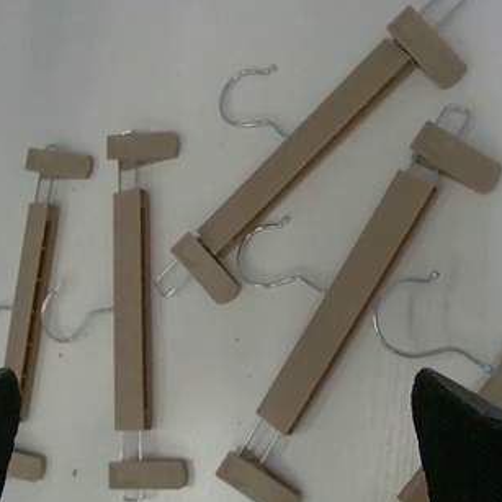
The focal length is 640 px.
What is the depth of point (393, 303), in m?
0.414
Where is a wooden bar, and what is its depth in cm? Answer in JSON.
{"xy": [404, 203], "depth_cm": 40.5}
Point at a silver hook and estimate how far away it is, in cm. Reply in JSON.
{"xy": [5, 306], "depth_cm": 57.1}
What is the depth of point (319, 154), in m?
0.446
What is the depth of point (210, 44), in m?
0.507
